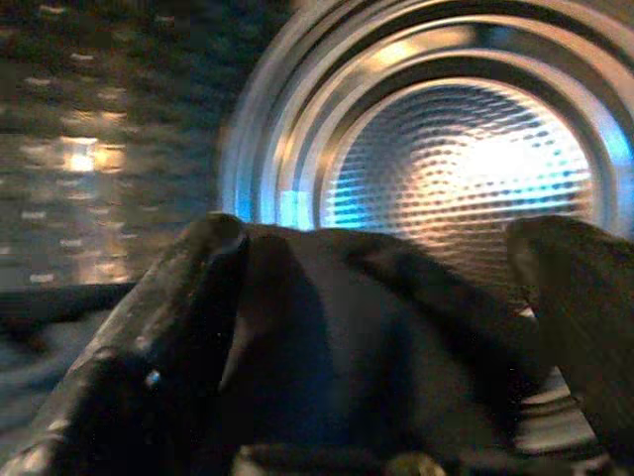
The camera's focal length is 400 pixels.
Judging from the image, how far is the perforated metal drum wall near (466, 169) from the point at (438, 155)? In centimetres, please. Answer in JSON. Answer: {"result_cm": 3.8}
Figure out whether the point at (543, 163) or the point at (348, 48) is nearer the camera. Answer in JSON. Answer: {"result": "point at (543, 163)"}
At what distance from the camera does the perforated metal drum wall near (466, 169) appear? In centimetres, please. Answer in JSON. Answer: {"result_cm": 47.0}
